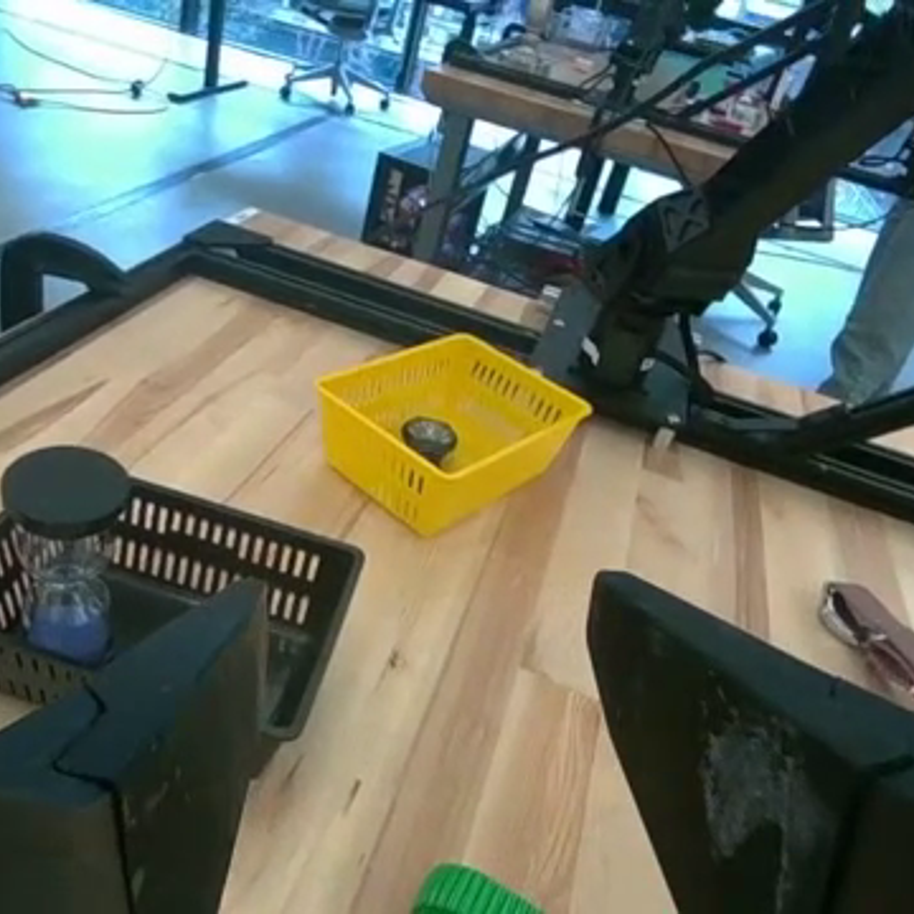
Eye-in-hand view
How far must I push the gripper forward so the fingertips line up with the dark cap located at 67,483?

Estimated 0.188 m.

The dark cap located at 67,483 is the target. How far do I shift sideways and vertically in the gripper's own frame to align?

Go 0.121 m left and 0.056 m down.

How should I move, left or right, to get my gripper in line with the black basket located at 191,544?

Left, as far as I can tell.

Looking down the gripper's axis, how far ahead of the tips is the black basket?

Roughly 0.260 m.

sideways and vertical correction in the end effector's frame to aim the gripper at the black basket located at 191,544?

Go 0.093 m left and 0.114 m down.

